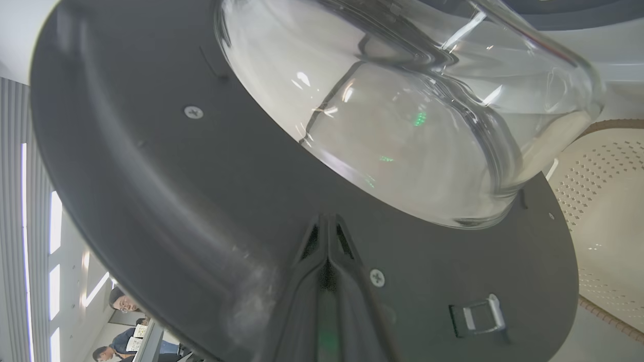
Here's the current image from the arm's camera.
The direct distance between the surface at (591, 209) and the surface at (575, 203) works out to 3.1 centimeters.
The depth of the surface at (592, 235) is 43.8 centimeters.
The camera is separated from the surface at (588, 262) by 42.8 centimeters.
